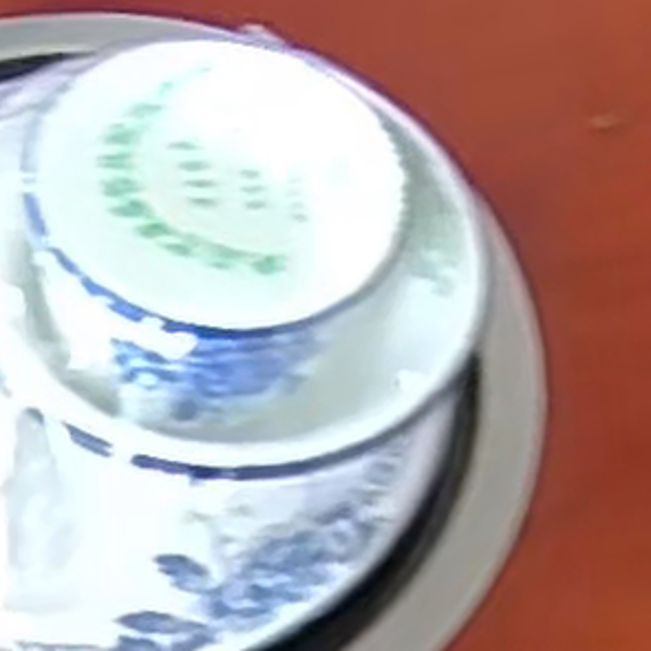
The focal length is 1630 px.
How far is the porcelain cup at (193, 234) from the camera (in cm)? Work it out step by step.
Opposite edges: (198, 40), (198, 425)
Physical span ≈ 7.9 cm
Span in the image = 425 − 40 = 385 px
Depth = focal length × physical span ÷ span in the image = 1630 × 7.9 ÷ 385 = 33.4 cm
